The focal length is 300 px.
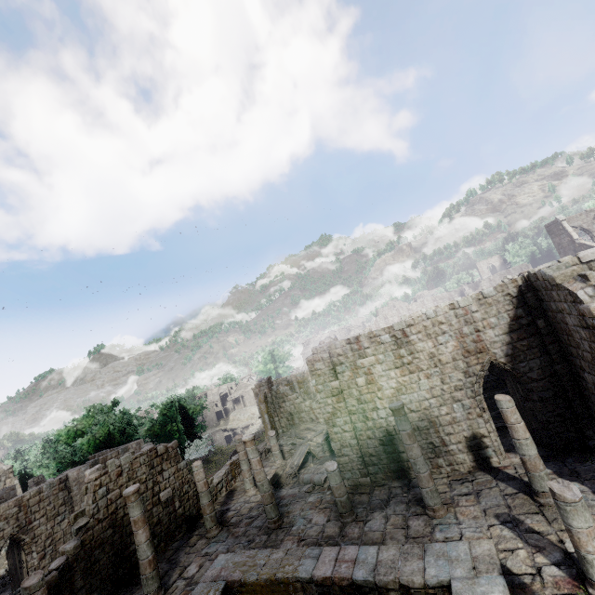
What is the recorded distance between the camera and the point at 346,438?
14570 millimetres

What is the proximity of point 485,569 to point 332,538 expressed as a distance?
5431 mm

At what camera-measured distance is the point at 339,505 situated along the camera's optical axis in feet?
39.3

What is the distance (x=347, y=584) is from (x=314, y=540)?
2.86 meters

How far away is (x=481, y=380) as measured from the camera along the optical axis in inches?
505

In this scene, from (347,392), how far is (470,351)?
5.93 meters

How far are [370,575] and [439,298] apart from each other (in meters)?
55.7

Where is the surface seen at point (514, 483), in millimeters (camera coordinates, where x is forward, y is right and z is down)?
(10859, 7924, 6804)

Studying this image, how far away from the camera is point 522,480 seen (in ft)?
35.8

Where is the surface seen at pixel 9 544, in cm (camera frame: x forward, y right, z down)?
(1919, -1856, 1592)

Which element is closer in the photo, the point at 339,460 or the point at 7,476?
the point at 339,460

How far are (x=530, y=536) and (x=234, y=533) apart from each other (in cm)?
1172

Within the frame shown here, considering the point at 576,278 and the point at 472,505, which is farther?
the point at 472,505

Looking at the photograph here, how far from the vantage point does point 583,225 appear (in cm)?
2980

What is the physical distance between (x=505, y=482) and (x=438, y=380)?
13.7 feet

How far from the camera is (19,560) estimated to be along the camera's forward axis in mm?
18922

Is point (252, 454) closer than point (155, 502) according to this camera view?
Yes

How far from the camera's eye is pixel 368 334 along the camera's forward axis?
1468cm

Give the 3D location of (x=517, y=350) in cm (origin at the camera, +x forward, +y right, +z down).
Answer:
(1232, 911, 218)

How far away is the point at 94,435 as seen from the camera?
3356 centimetres

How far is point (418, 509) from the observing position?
1131cm

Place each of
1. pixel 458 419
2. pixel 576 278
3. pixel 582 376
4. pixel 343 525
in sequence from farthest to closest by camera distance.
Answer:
pixel 458 419, pixel 343 525, pixel 582 376, pixel 576 278

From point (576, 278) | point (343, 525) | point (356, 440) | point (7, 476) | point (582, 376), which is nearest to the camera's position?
point (576, 278)
